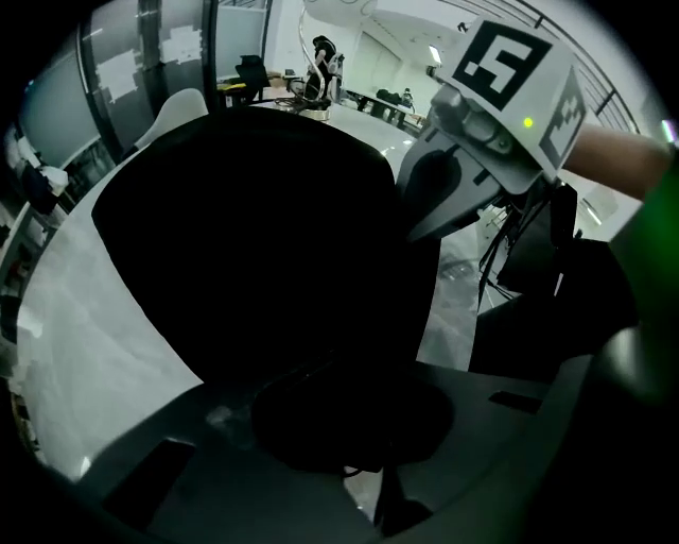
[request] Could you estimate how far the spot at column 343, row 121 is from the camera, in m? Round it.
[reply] approx. 0.33 meters
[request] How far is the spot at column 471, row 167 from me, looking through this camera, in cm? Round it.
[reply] approx. 8 centimeters
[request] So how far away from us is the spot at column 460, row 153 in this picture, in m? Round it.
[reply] approx. 0.09 meters
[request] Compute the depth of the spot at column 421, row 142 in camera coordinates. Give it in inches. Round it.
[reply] approx. 4 inches
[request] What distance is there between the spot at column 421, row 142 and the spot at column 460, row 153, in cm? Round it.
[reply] approx. 4 centimeters
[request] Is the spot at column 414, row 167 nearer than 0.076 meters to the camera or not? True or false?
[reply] false
